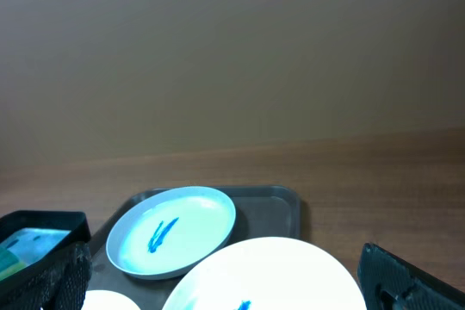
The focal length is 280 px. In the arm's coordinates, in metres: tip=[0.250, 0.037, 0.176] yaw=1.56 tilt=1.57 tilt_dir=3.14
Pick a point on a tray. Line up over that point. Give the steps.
Tray: at (266, 203)
Where the gripper would land: below the picture
Offset right in the picture ≈ 0.027 m
Offset up in the picture ≈ 0.285 m
Picture right, in the arm's axes = (cos(yaw), sin(yaw)) = (cos(1.56), sin(1.56)) = (0.011, 1.000)
Picture up, in the arm's axes = (-sin(yaw), cos(yaw)) = (-1.000, 0.011)
Move = offset right · picture right + offset up · picture up = 0.027 · (0.011, 1.000) + 0.285 · (-1.000, 0.011) = (-0.285, 0.030) m
Target = tip + move = (0.250, 0.037) + (-0.285, 0.030) = (-0.035, 0.067) m
Length of the move = √((-0.285)² + 0.030²) = 0.287 m
Already lined up (within 0.02 m)? 0.287 ≥ 0.02, so no
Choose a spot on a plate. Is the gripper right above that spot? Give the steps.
Plate: at (174, 228)
Where the gripper would land: below the picture
Offset right in the picture ≈ -0.113 m
Offset up in the picture ≈ 0.255 m
Picture right, in the arm's axes = (cos(yaw), sin(yaw)) = (cos(1.56), sin(1.56)) = (0.011, 1.000)
Picture up, in the arm's axes = (-sin(yaw), cos(yaw)) = (-1.000, 0.011)
Move = offset right · picture right + offset up · picture up = -0.113 · (0.011, 1.000) + 0.255 · (-1.000, 0.011) = (-0.256, -0.110) m
Target = tip + move = (0.250, 0.037) + (-0.256, -0.110) = (-0.006, -0.073) m
Length of the move = √((-0.256)² + (-0.110)²) = 0.279 m
Lined up (within 0.02 m)? 0.279 ≥ 0.02, so no
